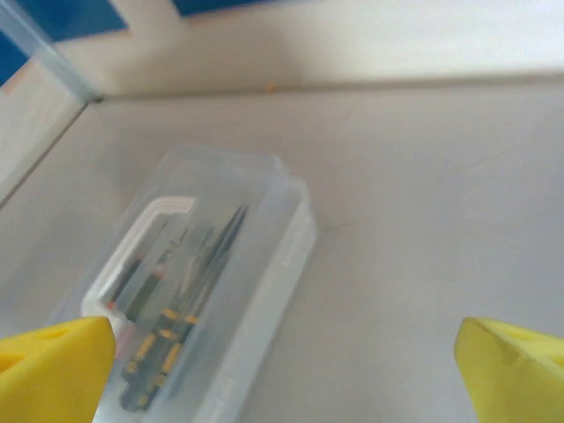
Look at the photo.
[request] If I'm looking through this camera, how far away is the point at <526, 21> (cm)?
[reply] The point at <526, 21> sits about 36.5 centimetres away.
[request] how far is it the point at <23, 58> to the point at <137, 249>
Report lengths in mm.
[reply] My estimate is 673 millimetres.
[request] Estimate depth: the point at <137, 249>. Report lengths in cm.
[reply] It's 29.9 centimetres away.
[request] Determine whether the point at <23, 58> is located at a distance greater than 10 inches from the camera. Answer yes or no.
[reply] Yes.
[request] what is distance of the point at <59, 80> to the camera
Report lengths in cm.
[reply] The camera is 76.9 centimetres from the point at <59, 80>.
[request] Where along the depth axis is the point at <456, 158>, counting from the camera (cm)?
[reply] I'd estimate 37.6 centimetres.
